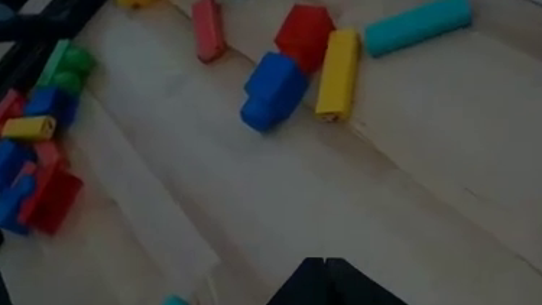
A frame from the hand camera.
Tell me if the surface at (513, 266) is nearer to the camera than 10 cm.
No.
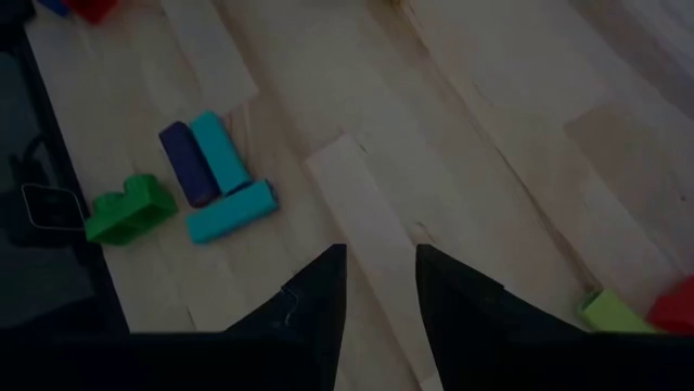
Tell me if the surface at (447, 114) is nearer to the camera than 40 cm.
Yes.
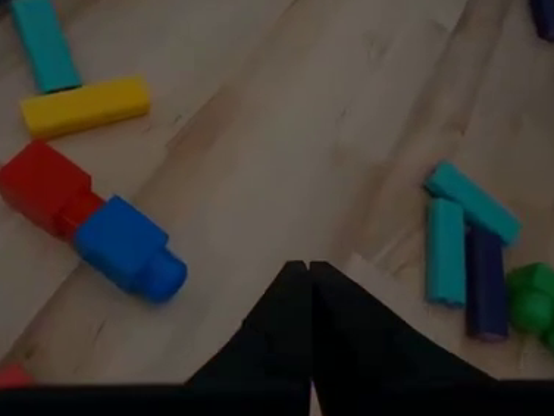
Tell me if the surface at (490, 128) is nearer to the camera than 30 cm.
No.
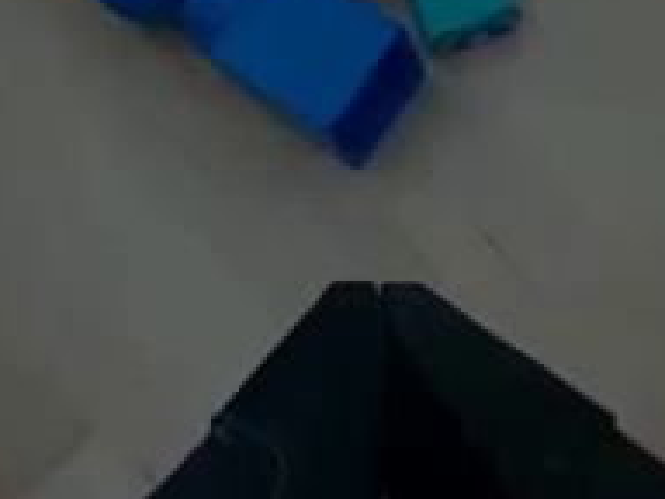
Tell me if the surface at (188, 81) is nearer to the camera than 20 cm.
No.
